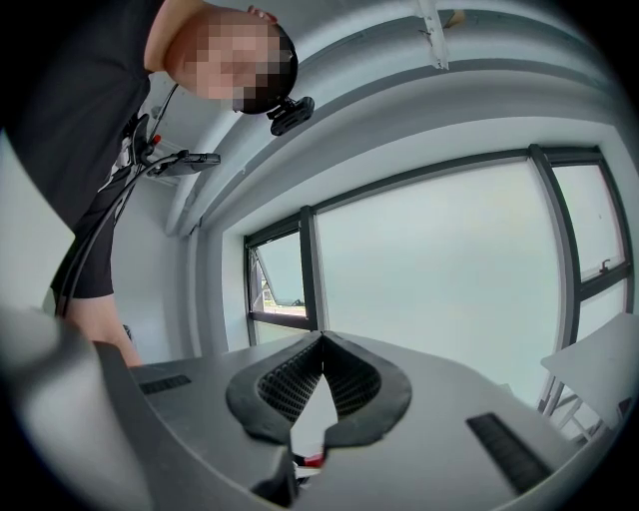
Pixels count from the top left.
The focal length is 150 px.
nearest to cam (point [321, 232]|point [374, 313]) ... Point [374, 313].
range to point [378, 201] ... 889 millimetres.
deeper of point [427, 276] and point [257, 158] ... Point [257, 158].
